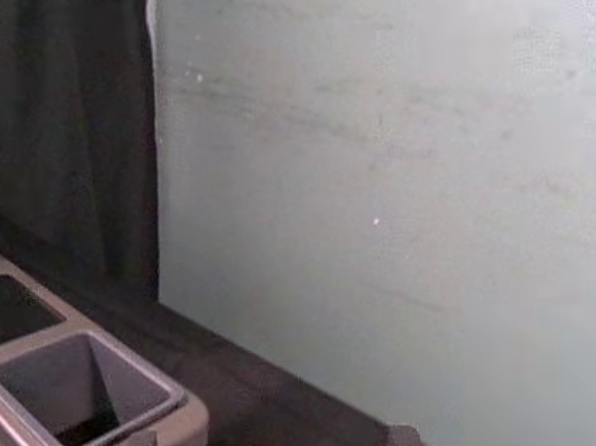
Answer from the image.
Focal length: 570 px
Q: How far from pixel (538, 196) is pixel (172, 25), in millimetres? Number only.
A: 578
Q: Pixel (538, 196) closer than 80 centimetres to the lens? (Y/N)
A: Y
